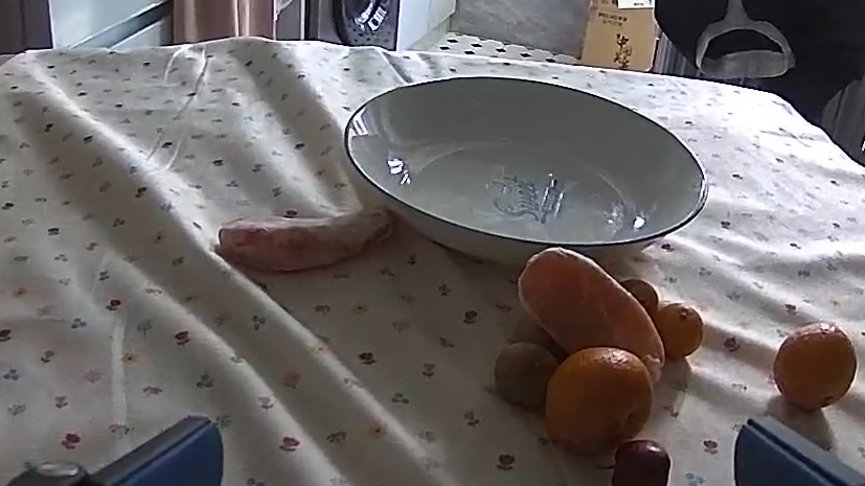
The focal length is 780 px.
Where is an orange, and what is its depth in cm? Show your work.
Position in the image: (598, 397)
Edge pixels: (545, 400), (652, 400)
Size in pixels = 652 − 545 = 107 px
Actual size ≈ 4.1 cm
Depth = focal length × actual size ÷ size in pixels = 780 × 4.1 ÷ 107 = 29.9 cm
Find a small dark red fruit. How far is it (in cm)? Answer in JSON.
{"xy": [639, 463], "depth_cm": 27.3}
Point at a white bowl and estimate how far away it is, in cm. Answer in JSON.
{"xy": [500, 170], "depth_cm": 47.8}
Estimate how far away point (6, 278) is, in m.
0.336
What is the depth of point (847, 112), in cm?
134.9
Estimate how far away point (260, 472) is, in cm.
26.8
